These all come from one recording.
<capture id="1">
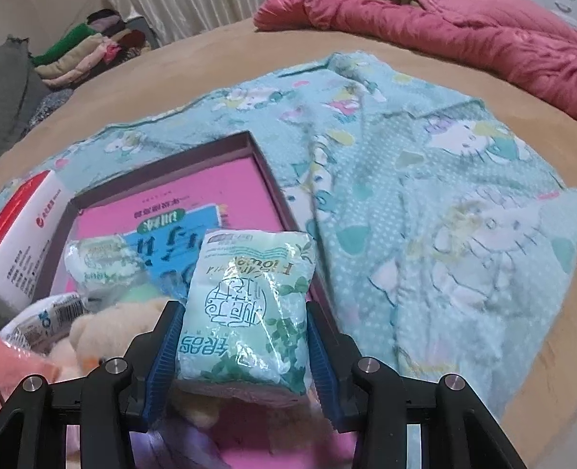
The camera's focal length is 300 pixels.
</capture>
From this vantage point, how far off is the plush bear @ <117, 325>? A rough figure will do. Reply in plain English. The camera is 11 cm from the plush bear @ <117, 325>.
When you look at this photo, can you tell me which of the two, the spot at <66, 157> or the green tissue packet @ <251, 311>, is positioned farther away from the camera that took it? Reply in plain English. The spot at <66, 157>.
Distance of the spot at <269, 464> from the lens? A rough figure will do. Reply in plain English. It's roughly 12 cm from the lens.
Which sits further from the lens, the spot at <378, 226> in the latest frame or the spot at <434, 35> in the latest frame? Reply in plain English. Probably the spot at <434, 35> in the latest frame.
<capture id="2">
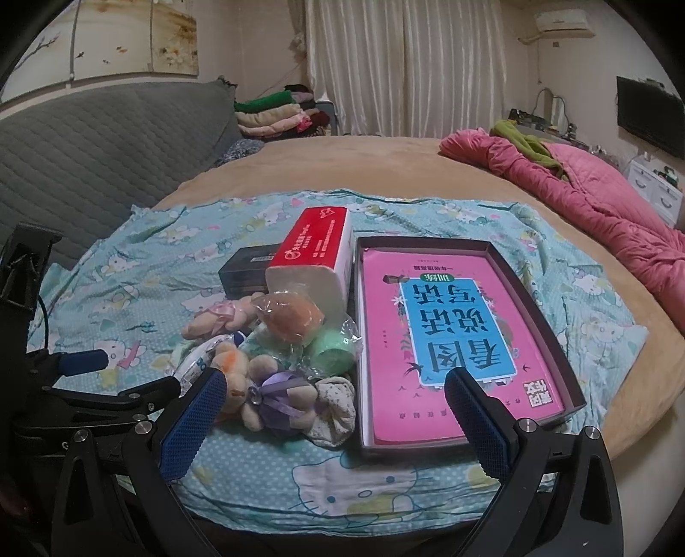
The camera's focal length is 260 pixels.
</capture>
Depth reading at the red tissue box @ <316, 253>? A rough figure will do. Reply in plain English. That's 27 cm.
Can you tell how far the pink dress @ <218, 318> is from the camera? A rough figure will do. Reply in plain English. 24 cm.
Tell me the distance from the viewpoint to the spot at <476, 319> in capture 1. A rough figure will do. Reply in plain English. The depth is 15 cm.
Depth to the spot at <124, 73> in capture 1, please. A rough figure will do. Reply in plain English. About 100 cm from the camera.
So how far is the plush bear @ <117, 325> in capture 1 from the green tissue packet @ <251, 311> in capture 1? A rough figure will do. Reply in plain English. Estimated: 6 cm.
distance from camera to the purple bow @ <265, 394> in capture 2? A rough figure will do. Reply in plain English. Its depth is about 18 cm.
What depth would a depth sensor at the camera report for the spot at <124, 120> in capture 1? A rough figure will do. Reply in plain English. 52 cm or so.
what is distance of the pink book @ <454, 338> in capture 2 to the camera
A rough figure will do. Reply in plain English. Close to 27 cm.
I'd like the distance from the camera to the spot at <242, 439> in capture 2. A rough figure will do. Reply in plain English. Roughly 20 cm.
